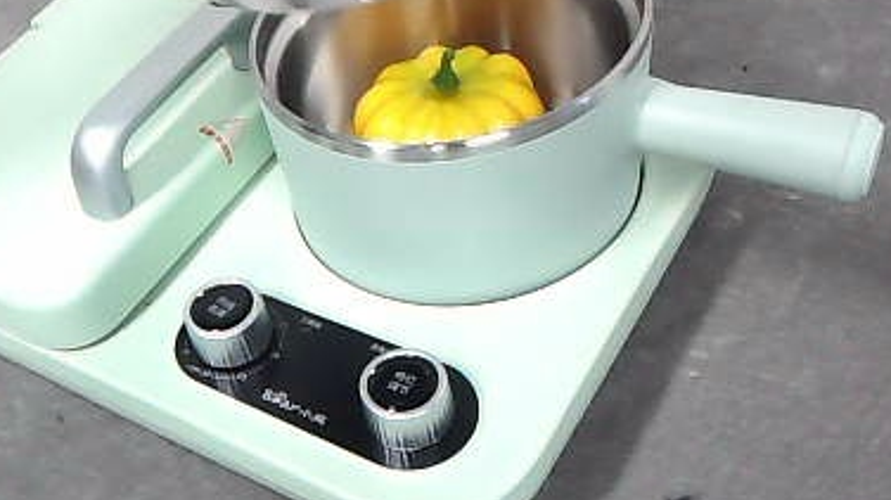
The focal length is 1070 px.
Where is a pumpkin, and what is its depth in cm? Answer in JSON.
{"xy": [444, 95], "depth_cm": 44.6}
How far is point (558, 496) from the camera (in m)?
0.43
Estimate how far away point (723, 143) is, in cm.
38.8
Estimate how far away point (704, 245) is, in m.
0.50
